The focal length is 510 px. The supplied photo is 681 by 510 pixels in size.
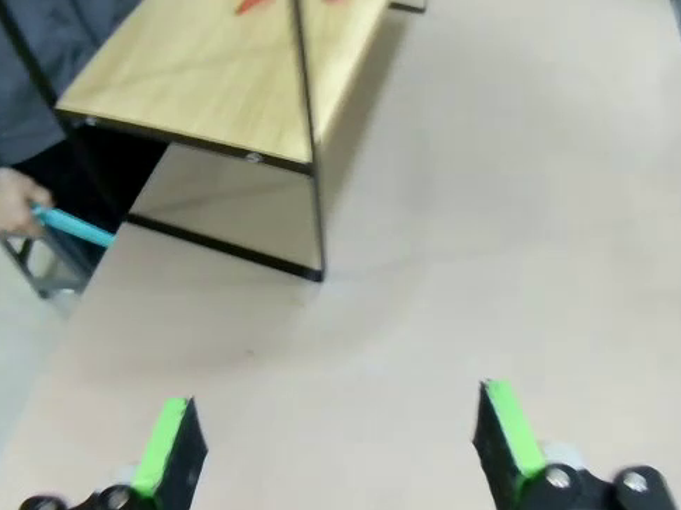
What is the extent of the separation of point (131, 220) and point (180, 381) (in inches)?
6.56

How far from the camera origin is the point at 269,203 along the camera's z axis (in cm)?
46.3

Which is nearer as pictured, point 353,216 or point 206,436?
point 206,436

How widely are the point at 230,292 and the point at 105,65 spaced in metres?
0.210

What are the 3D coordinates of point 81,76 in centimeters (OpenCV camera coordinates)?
(-18.9, -13.3, 32.6)

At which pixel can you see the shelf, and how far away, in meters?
(229, 59), 0.328 meters

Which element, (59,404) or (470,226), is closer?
(59,404)

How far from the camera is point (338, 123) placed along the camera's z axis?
0.509 metres

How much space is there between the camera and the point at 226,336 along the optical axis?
1.319 feet

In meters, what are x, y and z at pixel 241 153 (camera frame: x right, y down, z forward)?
(-0.059, -0.061, 0.296)

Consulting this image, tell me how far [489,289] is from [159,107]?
29.8 centimetres

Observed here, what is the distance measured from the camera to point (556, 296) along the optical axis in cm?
41.9

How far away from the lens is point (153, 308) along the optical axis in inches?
16.29

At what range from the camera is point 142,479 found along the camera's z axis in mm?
97

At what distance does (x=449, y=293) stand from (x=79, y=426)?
0.327 metres

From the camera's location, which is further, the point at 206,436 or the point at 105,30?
the point at 105,30

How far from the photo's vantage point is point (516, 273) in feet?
1.405

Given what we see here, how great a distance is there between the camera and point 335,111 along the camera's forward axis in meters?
0.308
